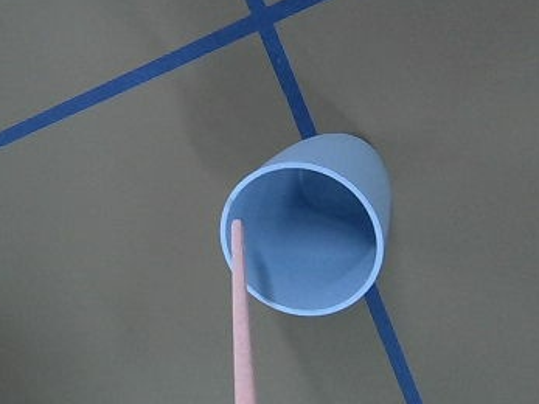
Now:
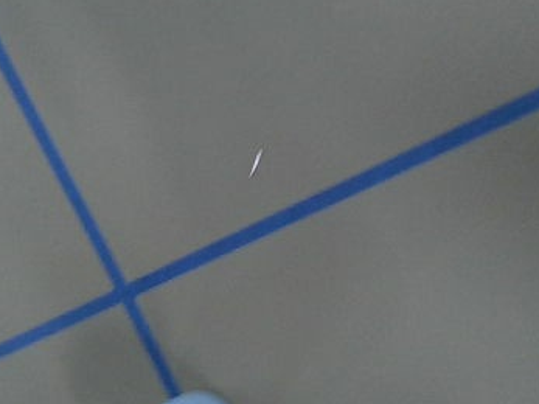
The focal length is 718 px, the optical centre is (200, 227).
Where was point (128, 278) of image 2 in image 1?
[268, 2]
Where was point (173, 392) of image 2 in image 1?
[309, 133]
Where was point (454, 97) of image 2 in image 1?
out of view
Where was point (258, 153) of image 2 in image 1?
out of view
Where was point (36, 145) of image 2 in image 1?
out of view
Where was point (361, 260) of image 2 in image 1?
out of view
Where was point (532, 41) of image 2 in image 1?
out of view
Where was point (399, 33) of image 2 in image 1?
out of view
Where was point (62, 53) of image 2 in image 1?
out of view
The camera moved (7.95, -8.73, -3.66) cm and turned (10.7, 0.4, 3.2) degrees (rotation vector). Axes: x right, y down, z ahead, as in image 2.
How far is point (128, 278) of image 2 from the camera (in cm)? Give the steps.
Same point in image 1: (268, 2)
Lens distortion: small
With the camera's turn undone = (268, 2) rotated by (-10.7, -0.4, -3.2) degrees = (252, 140)
Disparity in y = 140 − 278 = -138 px
Pixels from centre = 140 − 227 = -87 px
Depth = (focal length × move down − pixels from centre × move ahead) ÷ disparity = (718 × (-8.73) − (-87) × (-3.66)) ÷ (-138) = (-6268.14 − 318.42) ÷ (-138) = -6586.56 ÷ (-138) = 47.7 cm
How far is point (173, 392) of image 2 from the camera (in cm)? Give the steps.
Same point in image 1: (309, 133)
Lens distortion: small
With the camera's turn undone = (309, 133) rotated by (-10.7, -0.4, -3.2) degrees = (301, 262)
Disparity in y = 262 − 392 = -130 px
Pixels from centre = 262 − 227 = 35 px
Depth = (focal length × move down − pixels from centre × move ahead) ÷ disparity = (718 × (-8.73) − 35 × (-3.66)) ÷ (-130) = (-6268.14 − (-128.1)) ÷ (-130) = -6140.04 ÷ (-130) = 47.2 cm
